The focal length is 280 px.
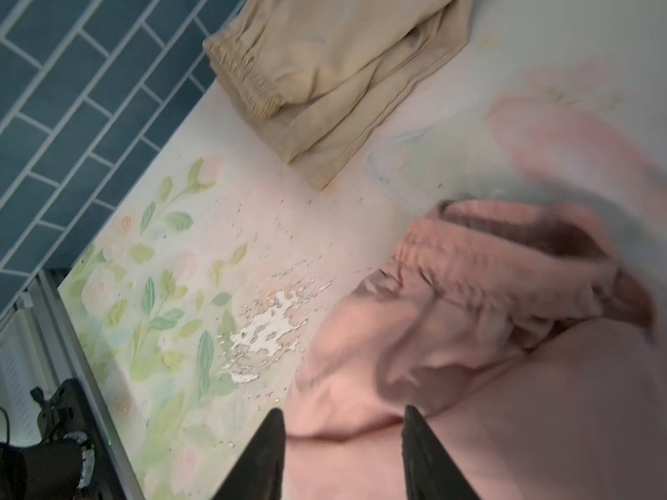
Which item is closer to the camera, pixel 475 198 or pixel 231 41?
pixel 475 198

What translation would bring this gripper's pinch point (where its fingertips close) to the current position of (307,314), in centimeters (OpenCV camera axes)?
(-2.6, 1.0, 19.9)

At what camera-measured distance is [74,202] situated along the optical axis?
457 mm

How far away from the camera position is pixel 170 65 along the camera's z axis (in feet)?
1.477

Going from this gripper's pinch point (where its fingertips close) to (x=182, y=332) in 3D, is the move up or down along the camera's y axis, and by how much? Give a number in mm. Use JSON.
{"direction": "down", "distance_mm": 41}

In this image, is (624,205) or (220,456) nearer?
(624,205)

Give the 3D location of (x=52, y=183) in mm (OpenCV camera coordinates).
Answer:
(-413, -92, 425)

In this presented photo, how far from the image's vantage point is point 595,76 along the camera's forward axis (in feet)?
0.844

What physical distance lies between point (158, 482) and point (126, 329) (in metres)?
0.177

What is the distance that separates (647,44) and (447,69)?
16.5cm

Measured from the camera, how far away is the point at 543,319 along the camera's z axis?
189mm

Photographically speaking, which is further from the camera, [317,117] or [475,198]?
[317,117]

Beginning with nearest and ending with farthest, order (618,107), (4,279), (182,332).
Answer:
(618,107)
(182,332)
(4,279)

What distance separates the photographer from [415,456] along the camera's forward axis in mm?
76

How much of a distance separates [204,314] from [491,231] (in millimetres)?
312

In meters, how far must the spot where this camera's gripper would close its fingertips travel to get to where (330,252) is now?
0.215

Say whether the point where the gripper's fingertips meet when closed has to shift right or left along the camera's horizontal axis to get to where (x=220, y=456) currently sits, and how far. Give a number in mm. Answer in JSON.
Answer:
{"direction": "left", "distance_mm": 115}

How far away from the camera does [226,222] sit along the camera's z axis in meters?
0.365

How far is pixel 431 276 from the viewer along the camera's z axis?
205mm

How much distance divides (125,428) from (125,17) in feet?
1.608

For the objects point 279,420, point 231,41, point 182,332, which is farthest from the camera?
point 231,41

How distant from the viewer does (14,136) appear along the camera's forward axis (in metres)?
0.373

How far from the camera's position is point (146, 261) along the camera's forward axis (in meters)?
0.396

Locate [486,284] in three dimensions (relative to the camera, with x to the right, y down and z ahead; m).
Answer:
(0.106, 0.023, 0.193)

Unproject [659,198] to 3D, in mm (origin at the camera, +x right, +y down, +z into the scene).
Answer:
(254, -38, 216)

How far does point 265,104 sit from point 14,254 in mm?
449

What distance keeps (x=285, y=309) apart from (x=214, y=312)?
94 millimetres
